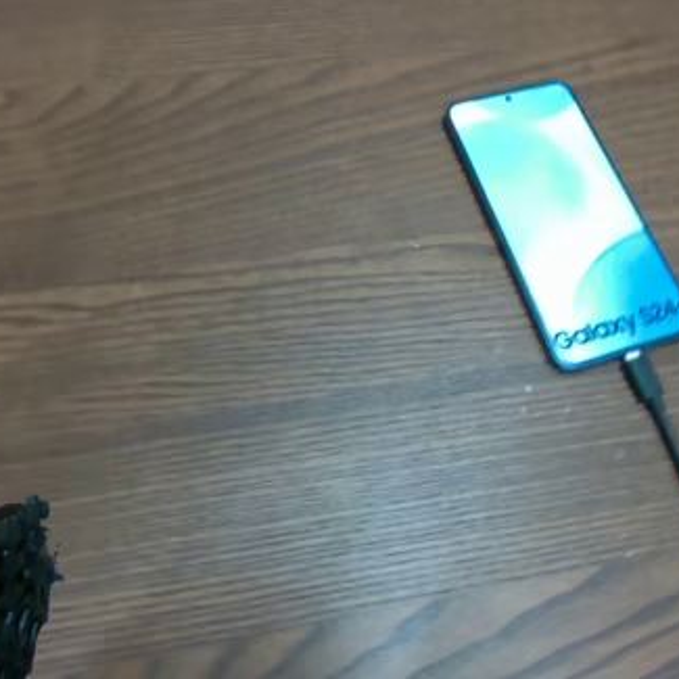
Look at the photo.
1. Which way is the phone at x=606, y=299 from the fingertips, left or right, and how far, in centimetres?
11.2 cm right
2. Looking down the gripper's axis, how far ahead of the tips is the phone at x=606, y=299, in centimetres?
22.2 cm
